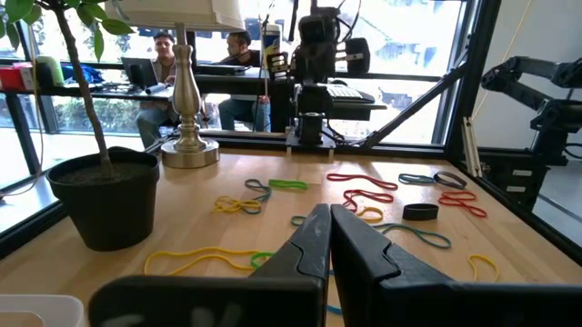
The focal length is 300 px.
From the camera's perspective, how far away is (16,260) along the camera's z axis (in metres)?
0.342

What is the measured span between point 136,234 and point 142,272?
62mm

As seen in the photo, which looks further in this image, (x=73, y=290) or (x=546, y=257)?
(x=546, y=257)

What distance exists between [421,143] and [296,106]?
36.0cm

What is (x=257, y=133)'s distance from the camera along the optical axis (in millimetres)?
849

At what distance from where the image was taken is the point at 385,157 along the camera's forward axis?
2.445ft

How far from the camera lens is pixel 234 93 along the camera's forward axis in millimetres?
1083

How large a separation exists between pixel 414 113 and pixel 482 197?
0.833ft

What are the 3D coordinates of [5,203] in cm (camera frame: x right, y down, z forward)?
(-209.4, 27.3, 212.3)

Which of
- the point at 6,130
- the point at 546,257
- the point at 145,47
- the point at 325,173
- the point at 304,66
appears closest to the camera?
the point at 546,257

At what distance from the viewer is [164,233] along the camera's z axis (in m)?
0.404

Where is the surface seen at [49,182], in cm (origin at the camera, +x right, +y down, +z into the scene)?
(-27.0, 1.7, 32.2)

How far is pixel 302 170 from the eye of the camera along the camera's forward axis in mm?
644

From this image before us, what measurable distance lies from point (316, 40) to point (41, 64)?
7.643 feet

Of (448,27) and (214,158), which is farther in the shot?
(448,27)

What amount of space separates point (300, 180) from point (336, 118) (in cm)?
58.8

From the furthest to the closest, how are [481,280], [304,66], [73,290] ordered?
[304,66] → [481,280] → [73,290]

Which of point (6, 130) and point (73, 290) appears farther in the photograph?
point (6, 130)

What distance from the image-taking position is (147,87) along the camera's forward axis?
80.12 inches

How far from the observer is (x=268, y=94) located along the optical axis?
1.051 meters

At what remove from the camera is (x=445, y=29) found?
265.6 centimetres

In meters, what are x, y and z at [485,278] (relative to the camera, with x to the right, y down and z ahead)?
(0.227, 0.133, 0.346)

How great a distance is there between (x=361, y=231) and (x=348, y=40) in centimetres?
51.5
